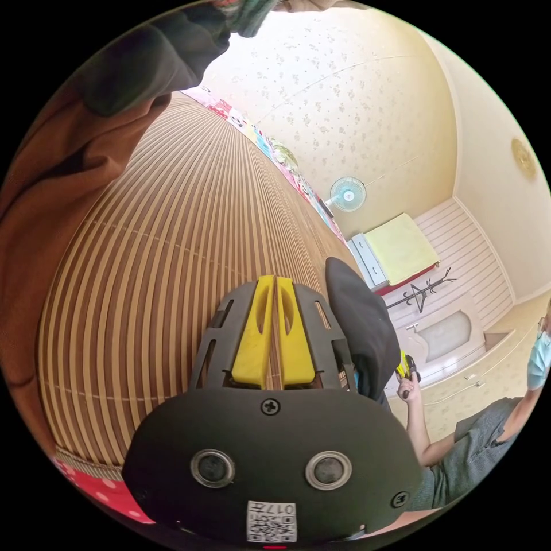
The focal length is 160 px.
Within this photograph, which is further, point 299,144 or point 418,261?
point 418,261

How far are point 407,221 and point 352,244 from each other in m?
1.41

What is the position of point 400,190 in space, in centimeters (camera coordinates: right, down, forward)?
(234.5, -175.9, 228.3)

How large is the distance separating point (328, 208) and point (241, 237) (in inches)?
86.89

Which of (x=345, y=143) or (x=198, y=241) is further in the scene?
(x=345, y=143)

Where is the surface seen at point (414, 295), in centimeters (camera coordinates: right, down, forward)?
(276.8, 27.3, 262.7)

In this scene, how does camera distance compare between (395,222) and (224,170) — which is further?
(395,222)

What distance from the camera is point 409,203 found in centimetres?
256.9

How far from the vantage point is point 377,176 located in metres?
2.05

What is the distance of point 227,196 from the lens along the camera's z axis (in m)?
0.29

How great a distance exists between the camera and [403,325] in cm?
273.2

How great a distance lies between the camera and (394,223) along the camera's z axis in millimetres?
2916

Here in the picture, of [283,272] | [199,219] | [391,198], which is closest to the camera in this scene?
[199,219]

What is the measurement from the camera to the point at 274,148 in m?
1.35

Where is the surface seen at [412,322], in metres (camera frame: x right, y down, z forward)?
(2.782, 0.835, 2.617)

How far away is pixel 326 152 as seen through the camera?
171.5 centimetres

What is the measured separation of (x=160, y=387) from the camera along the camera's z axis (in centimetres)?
8.8

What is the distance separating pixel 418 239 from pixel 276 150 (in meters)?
3.16

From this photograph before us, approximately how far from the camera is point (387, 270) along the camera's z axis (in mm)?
2828

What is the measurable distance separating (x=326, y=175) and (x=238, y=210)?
2.38 meters

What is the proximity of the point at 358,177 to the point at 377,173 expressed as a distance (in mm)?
381

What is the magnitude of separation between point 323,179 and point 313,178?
0.18 meters

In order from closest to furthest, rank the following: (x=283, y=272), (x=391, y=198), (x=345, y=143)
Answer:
1. (x=283, y=272)
2. (x=345, y=143)
3. (x=391, y=198)
